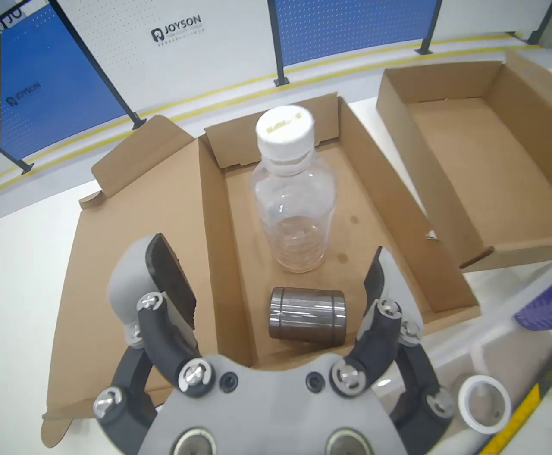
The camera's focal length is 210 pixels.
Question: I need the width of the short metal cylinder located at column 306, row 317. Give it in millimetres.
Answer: 49 millimetres

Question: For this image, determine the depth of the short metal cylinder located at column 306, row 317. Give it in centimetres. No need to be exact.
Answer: 19 centimetres

